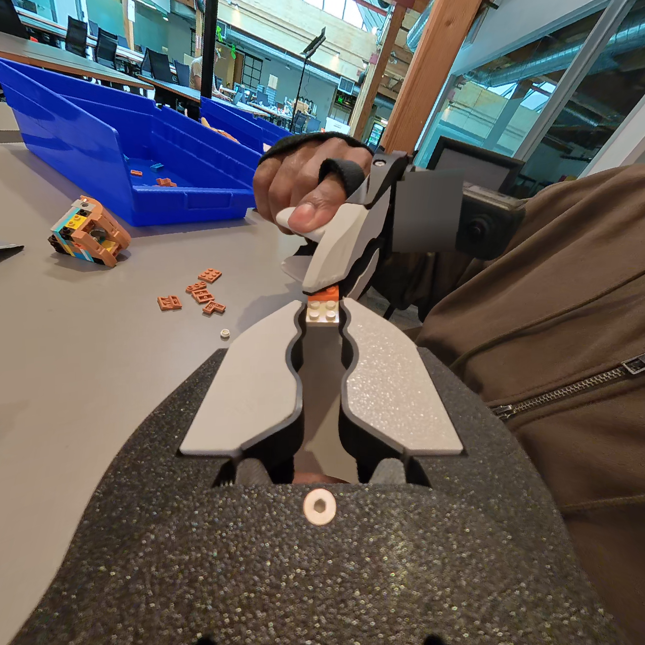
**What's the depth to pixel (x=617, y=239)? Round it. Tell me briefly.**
Along the camera's viewing axis, pixel (x=617, y=239) is 23 centimetres out.

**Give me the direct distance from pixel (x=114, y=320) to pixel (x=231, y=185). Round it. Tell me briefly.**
The vector from pixel (x=114, y=320) to pixel (x=231, y=185) has a length of 35 centimetres.

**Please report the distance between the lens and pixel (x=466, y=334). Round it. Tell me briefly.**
Pixel (x=466, y=334) appears at a camera distance of 29 centimetres.

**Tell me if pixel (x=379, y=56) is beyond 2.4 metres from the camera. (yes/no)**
yes

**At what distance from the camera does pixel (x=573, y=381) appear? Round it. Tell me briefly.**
In this image, the depth of pixel (x=573, y=381) is roughly 19 centimetres.

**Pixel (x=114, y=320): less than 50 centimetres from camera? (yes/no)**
yes

